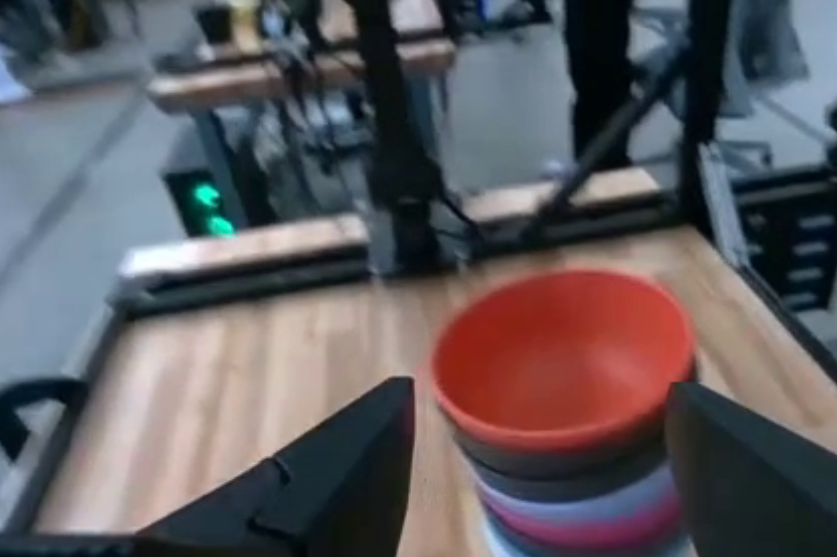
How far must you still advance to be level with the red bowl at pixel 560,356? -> Estimated 287 mm.
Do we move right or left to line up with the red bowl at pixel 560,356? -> Right, judging by the image.
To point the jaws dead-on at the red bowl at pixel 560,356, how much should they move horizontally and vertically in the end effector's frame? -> Move the gripper 32 mm to the right and 124 mm down.
